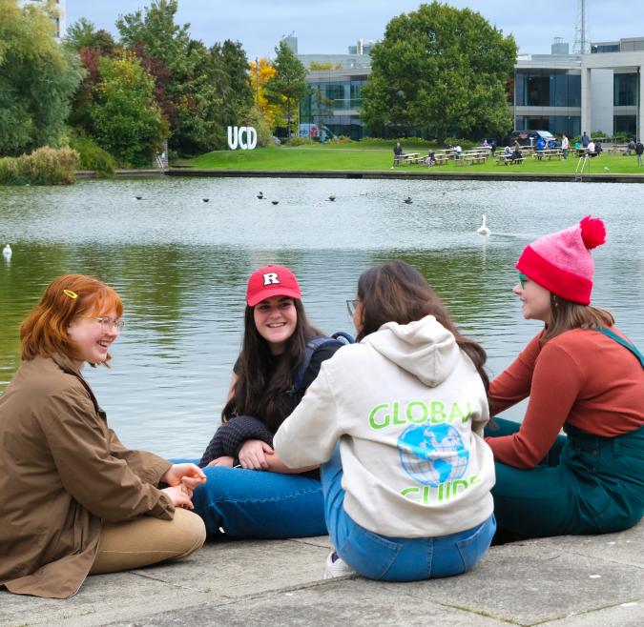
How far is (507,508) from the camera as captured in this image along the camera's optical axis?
4.70 metres

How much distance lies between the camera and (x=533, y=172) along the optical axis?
183 feet

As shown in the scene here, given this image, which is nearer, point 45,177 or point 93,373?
point 93,373

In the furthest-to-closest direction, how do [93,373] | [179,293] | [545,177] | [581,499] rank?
[545,177], [179,293], [93,373], [581,499]

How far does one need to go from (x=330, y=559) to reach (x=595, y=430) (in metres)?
1.11

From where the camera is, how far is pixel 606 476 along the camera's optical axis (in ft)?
15.2

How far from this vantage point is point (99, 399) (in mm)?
10031

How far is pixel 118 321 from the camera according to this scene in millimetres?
4430

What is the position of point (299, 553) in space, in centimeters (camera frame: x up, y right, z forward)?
(-92, -9, 484)

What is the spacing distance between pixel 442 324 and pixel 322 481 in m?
0.68

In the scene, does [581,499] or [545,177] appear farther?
[545,177]

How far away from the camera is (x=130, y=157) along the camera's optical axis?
74.2 m

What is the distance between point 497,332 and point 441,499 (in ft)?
30.8

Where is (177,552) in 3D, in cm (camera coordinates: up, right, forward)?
(-86, -52, 457)

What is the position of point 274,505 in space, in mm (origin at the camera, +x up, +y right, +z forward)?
(-747, -185, 4910)

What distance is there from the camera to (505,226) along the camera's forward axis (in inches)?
1148

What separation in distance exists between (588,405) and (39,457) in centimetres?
193

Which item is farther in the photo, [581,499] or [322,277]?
[322,277]

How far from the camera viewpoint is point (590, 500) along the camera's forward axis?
4586 mm

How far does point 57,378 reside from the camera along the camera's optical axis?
4125 millimetres

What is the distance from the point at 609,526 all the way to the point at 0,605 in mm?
2173

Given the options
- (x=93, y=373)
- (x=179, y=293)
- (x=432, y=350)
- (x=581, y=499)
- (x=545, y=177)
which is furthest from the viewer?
(x=545, y=177)

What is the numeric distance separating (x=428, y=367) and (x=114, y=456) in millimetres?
1246
